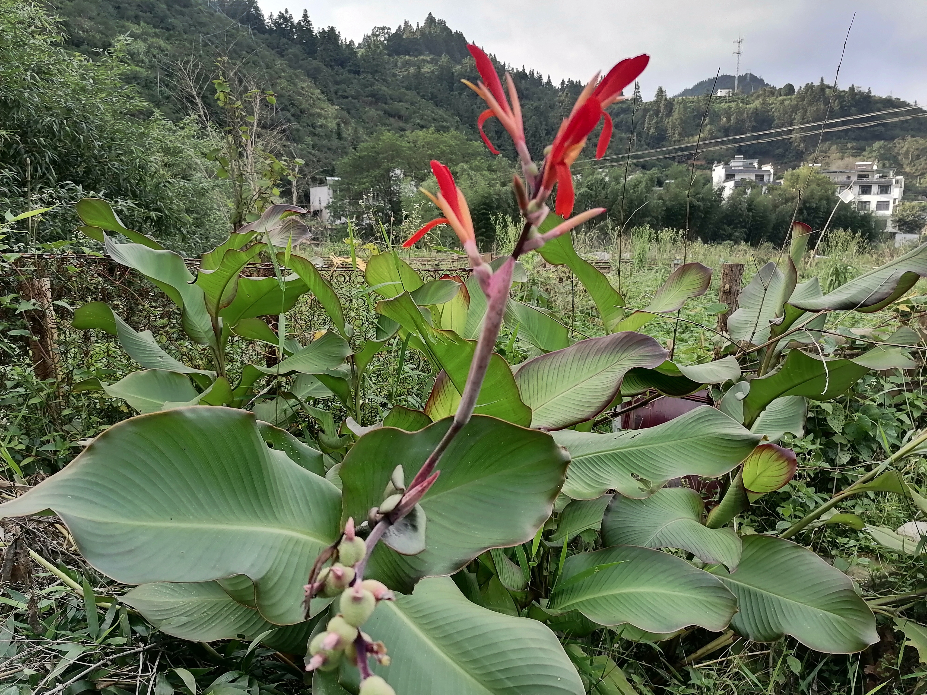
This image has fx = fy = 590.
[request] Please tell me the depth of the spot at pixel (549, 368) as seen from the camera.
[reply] 1.93 metres.
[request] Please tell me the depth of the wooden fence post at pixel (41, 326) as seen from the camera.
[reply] 2.89 metres.
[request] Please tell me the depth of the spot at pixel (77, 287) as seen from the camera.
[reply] 3.00 metres.
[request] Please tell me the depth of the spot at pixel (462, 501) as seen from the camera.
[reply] 1.34 metres.
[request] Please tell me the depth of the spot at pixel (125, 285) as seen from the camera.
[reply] 3.09 metres.
